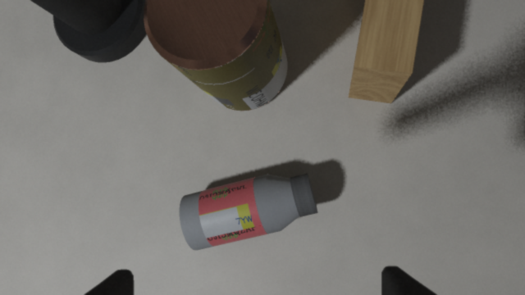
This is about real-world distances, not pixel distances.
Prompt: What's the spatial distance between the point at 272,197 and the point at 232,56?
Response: 10 cm

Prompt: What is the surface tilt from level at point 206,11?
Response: 0 deg

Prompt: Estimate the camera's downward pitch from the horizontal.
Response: 77 deg

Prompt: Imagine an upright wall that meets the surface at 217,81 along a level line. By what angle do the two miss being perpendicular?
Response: 90 deg

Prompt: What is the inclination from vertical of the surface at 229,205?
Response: 76 deg

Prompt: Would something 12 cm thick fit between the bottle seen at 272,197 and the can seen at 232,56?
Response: no

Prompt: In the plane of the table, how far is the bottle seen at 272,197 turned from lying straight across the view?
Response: 14 deg

